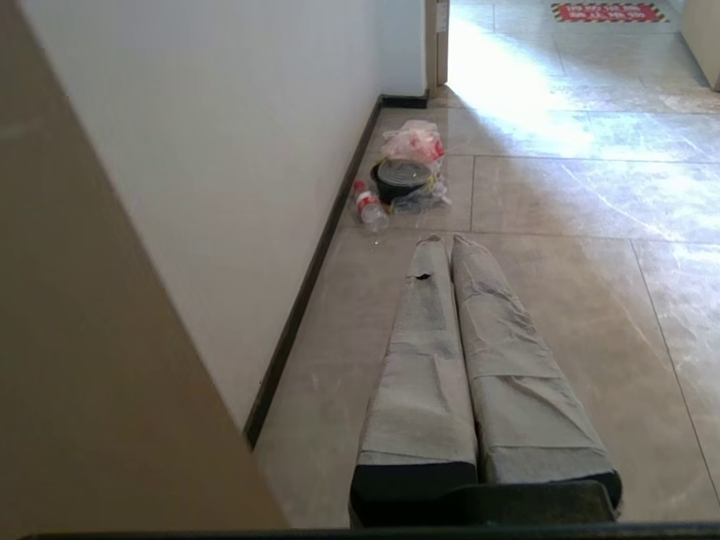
What's the range from the camera to point (297, 67)? (in metres) Number only.
Answer: 1.000
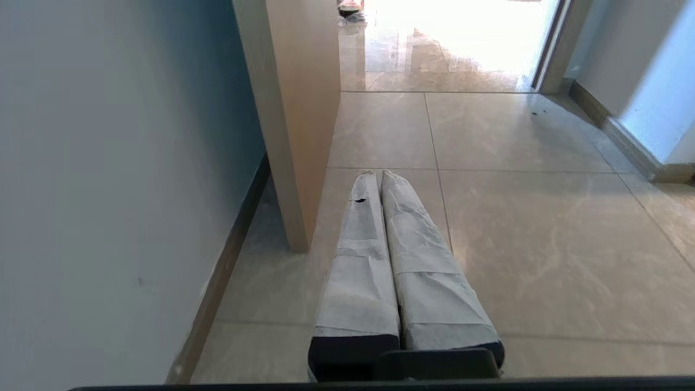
What's the range from the camera to point (226, 361)? (in metres) Number only.
Answer: 0.762
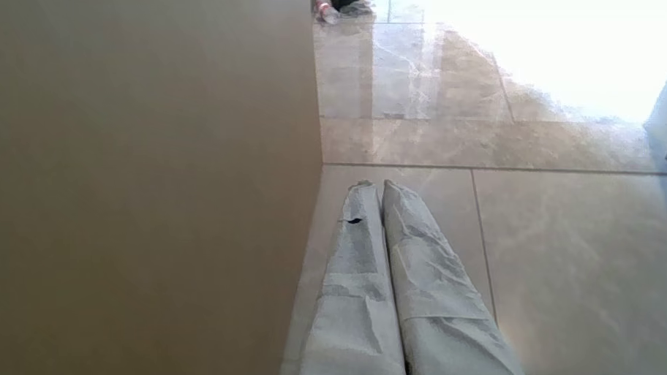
What's the range from the camera to point (110, 270)? (in metres) Number only.
Answer: 0.316
